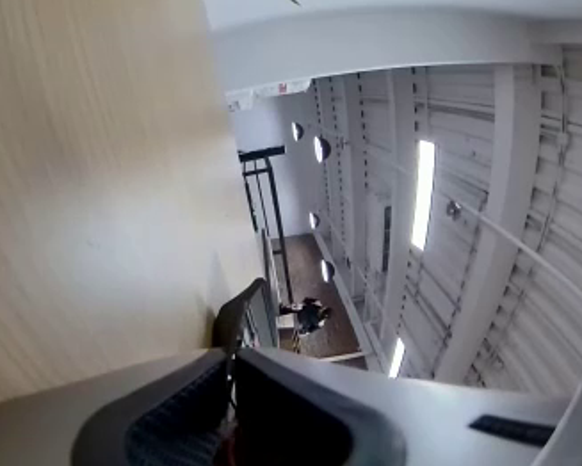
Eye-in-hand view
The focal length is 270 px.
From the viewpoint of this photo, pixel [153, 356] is 11.1 cm away.
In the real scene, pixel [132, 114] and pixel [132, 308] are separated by 10.1 cm, point to point.
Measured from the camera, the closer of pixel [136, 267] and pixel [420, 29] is pixel [136, 267].
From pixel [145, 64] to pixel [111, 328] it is 16.0 cm.
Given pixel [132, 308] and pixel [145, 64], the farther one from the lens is pixel [145, 64].
